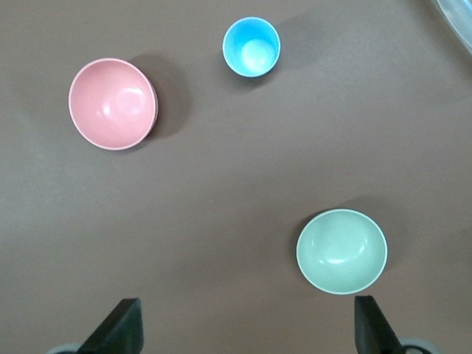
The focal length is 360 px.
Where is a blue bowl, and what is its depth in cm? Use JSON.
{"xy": [250, 41], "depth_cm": 54.9}
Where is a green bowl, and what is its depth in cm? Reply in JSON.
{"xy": [342, 245], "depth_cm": 58.8}
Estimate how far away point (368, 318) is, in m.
0.13
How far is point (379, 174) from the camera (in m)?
0.57
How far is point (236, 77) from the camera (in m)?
0.57
